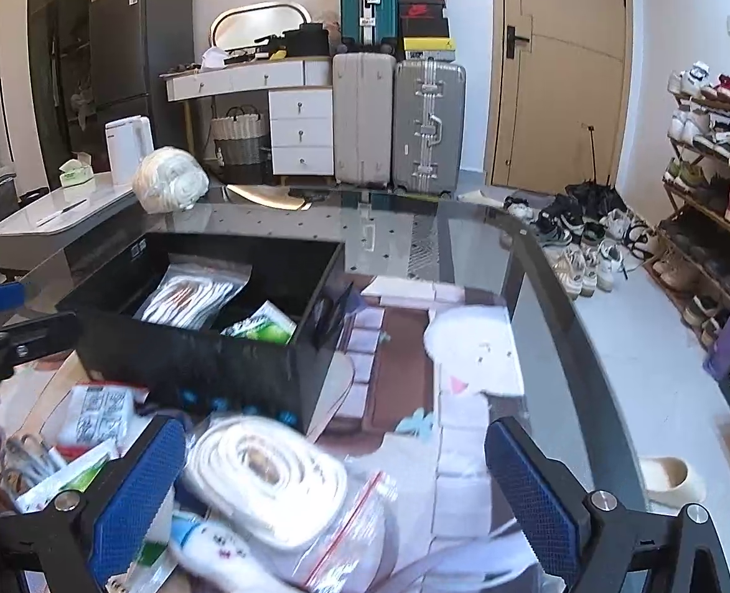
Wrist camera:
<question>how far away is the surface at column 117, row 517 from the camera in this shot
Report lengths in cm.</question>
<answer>About 5.7 cm.</answer>
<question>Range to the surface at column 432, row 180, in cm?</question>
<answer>About 187.8 cm from the camera.</answer>
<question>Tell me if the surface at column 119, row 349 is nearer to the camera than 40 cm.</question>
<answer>yes</answer>
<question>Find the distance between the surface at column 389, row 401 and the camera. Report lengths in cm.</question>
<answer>Estimated at 24.4 cm.</answer>
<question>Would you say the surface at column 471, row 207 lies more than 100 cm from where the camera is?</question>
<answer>no</answer>
